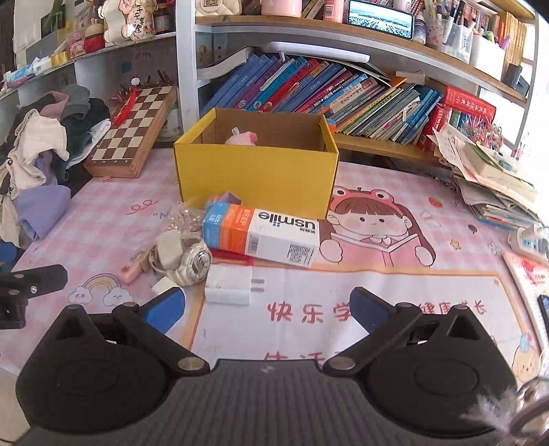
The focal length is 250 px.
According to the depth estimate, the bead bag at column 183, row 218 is 37 cm from the camera.
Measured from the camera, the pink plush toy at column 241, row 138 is 47 cm away.
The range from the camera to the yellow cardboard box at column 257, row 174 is 36 cm.
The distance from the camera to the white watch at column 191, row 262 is 28 cm.
